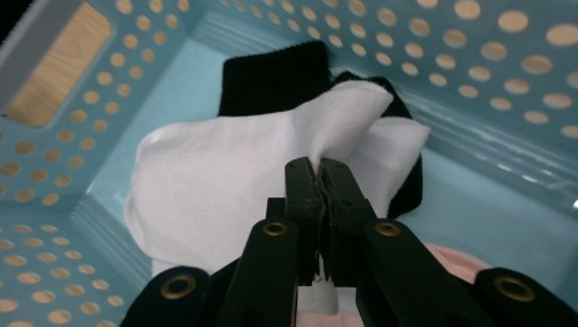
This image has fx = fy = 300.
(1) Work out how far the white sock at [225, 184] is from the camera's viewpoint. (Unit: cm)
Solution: 16.4 centimeters.
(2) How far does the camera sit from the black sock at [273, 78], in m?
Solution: 0.178 meters.
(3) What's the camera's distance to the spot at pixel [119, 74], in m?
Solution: 0.198 meters.
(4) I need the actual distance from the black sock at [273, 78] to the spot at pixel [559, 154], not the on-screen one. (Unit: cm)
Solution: 15.2 centimeters.
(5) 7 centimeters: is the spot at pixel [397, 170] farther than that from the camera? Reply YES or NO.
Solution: YES.
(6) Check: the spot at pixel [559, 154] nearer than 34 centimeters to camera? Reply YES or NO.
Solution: YES.
